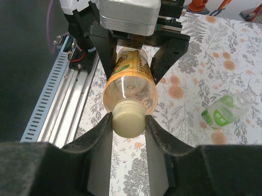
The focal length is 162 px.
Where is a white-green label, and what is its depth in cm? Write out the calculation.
Location: (225, 111)
Edge pixels: (215, 102), (230, 122)
Size in the image = √((230 - 215)² + (122 - 102)²) = 25 px
Actual size ≈ 5.5 cm
Depth = focal length · actual size / size in the image = 162 · 5.5 / 25 = 35.6 cm
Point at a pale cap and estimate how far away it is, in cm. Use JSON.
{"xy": [128, 118], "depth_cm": 13.3}
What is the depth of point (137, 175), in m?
0.388
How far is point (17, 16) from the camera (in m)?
0.582
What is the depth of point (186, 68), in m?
0.525
